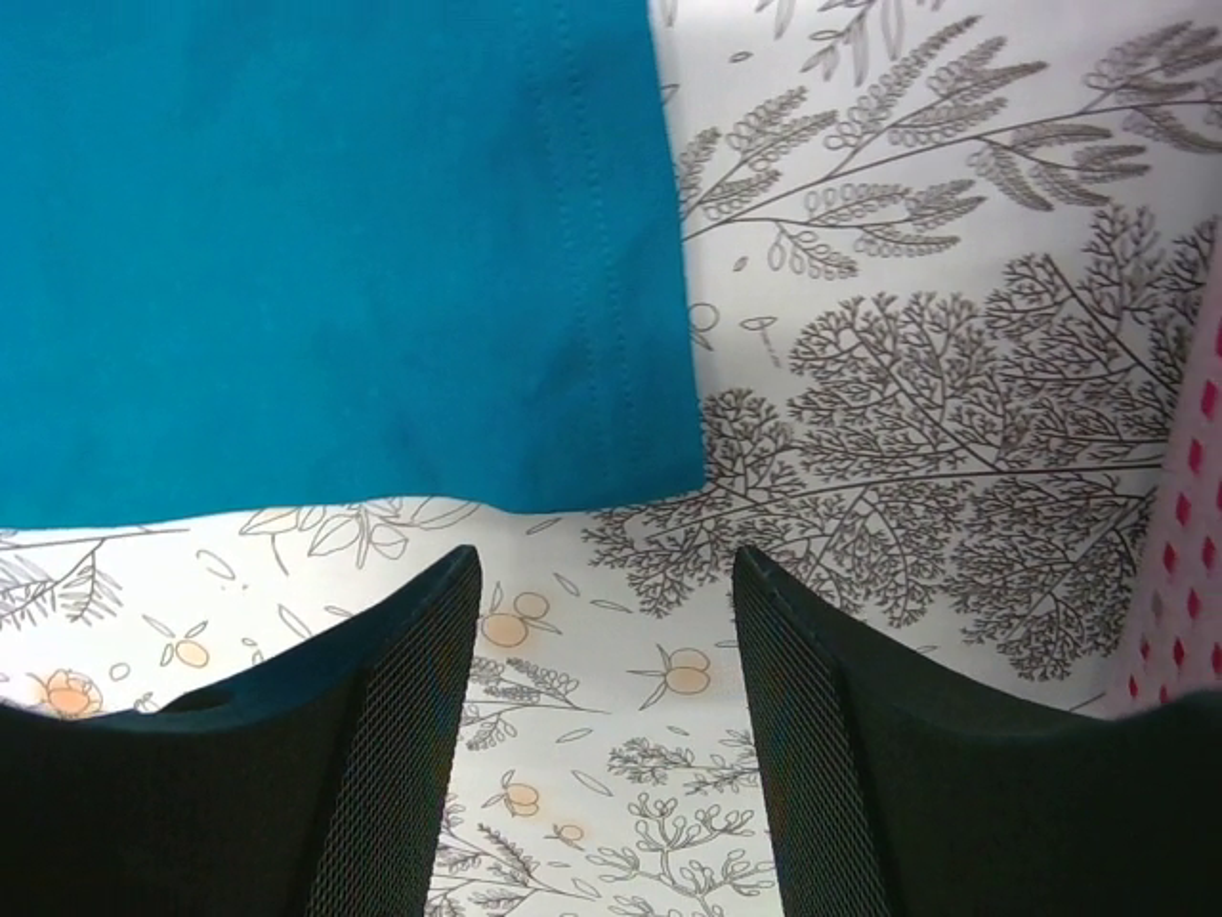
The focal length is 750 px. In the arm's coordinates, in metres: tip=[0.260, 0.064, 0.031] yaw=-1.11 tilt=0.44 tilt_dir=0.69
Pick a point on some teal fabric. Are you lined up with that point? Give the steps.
Teal fabric: at (337, 249)
Spot straight below the gripper: (615, 513)
Gap right in the picture ≈ -0.056 m
Gap up in the picture ≈ 0.057 m
Picture right, in the arm's axes = (cos(yaw), sin(yaw)) = (cos(-1.11), sin(-1.11)) = (0.445, -0.896)
Picture up, in the arm's axes = (-sin(yaw), cos(yaw)) = (0.896, 0.445)
Move = gap right · picture right + gap up · picture up = -0.056 · (0.445, -0.896) + 0.057 · (0.896, 0.445) = (0.026, 0.076) m
New position = tip + move = (0.260, 0.064) + (0.026, 0.076) = (0.286, 0.140) m
Length of the move = √(0.026² + 0.076²) = 0.080 m
Lined up (within 0.02 m)? 0.080 ≥ 0.02, so no
